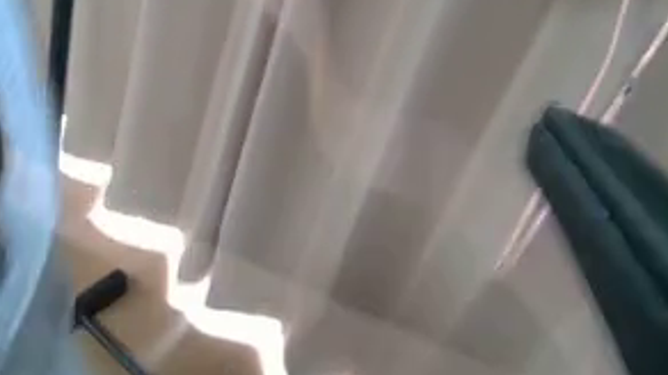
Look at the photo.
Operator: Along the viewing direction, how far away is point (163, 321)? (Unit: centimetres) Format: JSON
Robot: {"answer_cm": 113.9}
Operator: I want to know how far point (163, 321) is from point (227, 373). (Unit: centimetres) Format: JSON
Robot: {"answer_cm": 13.0}
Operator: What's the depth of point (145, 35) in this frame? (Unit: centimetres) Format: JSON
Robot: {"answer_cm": 96.4}
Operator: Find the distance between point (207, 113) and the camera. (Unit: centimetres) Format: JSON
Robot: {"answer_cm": 97.9}
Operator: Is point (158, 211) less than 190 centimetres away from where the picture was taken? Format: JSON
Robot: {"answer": true}
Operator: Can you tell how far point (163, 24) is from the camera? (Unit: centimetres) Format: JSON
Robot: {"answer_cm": 93.0}
